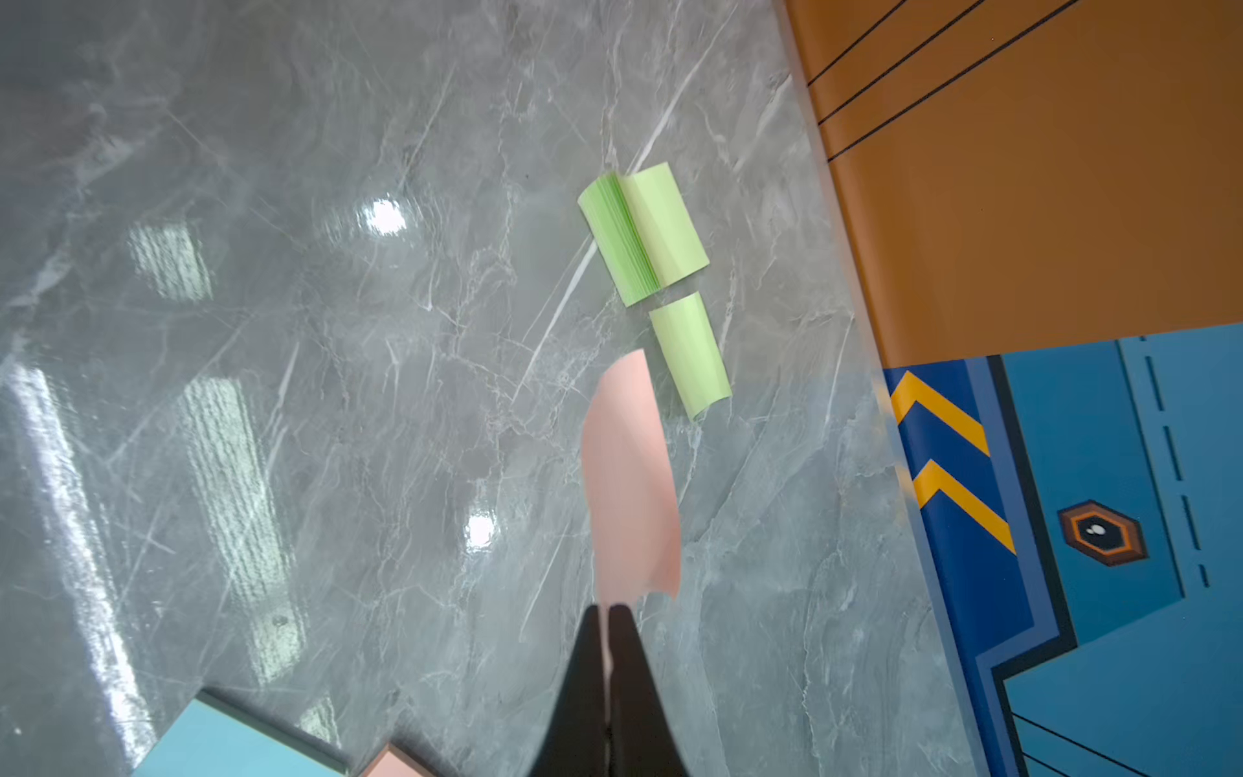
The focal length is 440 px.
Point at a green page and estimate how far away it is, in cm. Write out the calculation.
Position in the image: (680, 322)
Edge pixels: (673, 302), (710, 403)
Size in pixels = √((710 − 673)² + (403 − 302)²) = 108 px
Real size ≈ 7.3 cm
Depth = focal length × real size ÷ size in pixels = 440 × 7.3 ÷ 108 = 29.7 cm
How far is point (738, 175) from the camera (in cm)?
35.9
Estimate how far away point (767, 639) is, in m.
0.327
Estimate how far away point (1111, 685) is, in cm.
34.4
